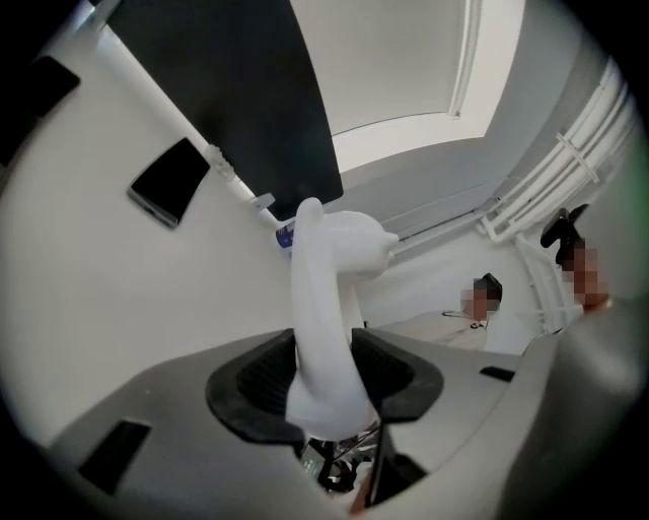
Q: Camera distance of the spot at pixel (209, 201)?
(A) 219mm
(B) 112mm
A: A
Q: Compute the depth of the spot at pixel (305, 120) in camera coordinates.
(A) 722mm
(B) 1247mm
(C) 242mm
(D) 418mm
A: C
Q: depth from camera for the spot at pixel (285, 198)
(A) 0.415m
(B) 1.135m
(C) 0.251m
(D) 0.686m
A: A
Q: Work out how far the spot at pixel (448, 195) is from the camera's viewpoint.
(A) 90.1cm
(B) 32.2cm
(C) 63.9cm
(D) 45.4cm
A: A
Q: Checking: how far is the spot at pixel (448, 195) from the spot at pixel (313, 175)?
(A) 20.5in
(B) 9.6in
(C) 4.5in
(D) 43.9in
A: D
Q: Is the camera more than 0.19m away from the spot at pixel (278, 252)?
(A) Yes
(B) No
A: A
